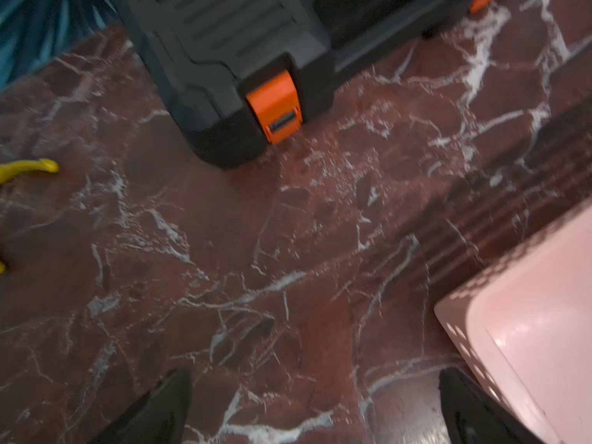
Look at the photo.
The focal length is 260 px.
<question>What left-right shift would put the TCP in line with the pink perforated basket located at (585, 302)?</question>
<answer>I need to move sideways to line up with the pink perforated basket located at (585, 302), and the move is 20.5 cm to the right.</answer>
<question>I need the approach-axis distance from the fingertips to the pink perforated basket located at (585, 302).</question>
<answer>Along the gripper's pointing direction, the pink perforated basket located at (585, 302) lies ahead of the fingertips by 9.0 cm.</answer>
